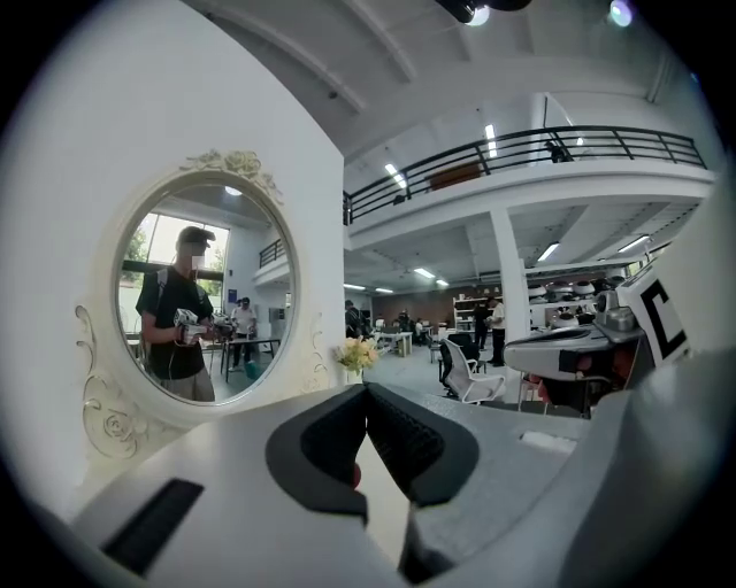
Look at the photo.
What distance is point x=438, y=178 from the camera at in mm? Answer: around 2468 mm
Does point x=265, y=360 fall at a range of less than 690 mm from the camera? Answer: yes
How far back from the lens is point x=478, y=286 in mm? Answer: around 4527 mm
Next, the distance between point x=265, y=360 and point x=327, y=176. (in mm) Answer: around 766 mm
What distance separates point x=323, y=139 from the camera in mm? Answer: around 677 mm
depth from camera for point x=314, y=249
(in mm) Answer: around 587 mm
